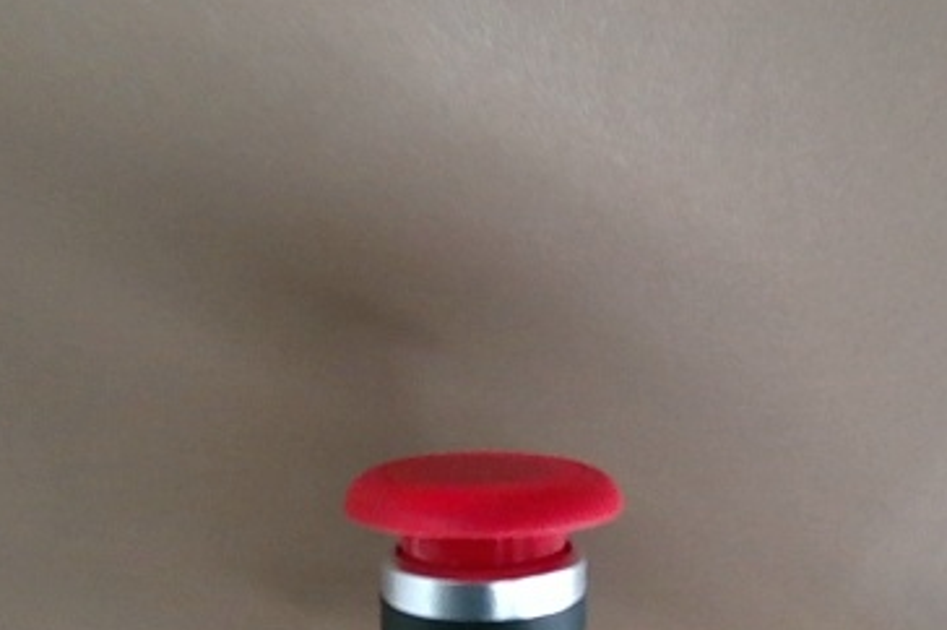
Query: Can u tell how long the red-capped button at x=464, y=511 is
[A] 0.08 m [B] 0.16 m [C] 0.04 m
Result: C
